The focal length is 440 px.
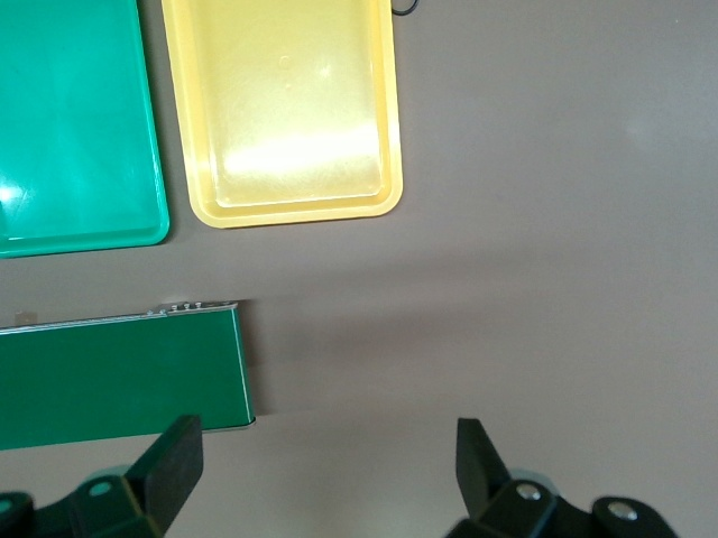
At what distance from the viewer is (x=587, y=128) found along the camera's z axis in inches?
21.87

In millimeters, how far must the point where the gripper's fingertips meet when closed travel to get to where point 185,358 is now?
419

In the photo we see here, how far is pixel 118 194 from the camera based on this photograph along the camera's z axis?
21.97 inches

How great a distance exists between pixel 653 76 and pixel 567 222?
20.9 cm

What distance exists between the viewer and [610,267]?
0.586 metres

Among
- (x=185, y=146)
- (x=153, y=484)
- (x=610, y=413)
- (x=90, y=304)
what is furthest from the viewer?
(x=610, y=413)

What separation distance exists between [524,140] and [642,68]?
17.1cm

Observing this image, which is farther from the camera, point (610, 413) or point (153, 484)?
point (610, 413)

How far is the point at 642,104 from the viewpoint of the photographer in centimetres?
55.2

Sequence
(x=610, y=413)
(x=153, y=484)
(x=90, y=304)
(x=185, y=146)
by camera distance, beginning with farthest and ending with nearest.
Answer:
(x=610, y=413)
(x=90, y=304)
(x=185, y=146)
(x=153, y=484)

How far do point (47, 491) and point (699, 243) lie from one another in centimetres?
98.1

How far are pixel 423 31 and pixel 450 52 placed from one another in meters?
0.041

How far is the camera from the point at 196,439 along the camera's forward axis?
0.145 m

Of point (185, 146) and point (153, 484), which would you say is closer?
point (153, 484)

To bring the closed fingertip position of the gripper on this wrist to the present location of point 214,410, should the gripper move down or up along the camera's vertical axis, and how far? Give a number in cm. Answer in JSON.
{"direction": "down", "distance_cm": 11.5}

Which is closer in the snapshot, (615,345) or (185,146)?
(185,146)

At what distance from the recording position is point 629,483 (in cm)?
63.9

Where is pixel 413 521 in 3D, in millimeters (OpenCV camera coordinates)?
(77, 375, 644)

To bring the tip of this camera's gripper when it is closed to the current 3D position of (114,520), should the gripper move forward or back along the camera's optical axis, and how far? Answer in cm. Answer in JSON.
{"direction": "back", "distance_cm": 7.5}

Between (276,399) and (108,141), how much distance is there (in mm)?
405

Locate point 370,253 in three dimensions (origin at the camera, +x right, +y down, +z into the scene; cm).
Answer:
(1.2, -2.2, 57.7)

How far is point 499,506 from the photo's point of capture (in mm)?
100

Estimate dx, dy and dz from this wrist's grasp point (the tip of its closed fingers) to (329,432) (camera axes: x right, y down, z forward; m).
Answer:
(-0.036, 0.171, 0.454)

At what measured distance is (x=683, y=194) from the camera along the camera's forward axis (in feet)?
1.874

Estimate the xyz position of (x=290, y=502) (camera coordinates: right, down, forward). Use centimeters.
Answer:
(-10.6, 34.2, 63.5)

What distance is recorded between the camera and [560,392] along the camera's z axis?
614mm

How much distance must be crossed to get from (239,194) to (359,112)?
0.186 meters
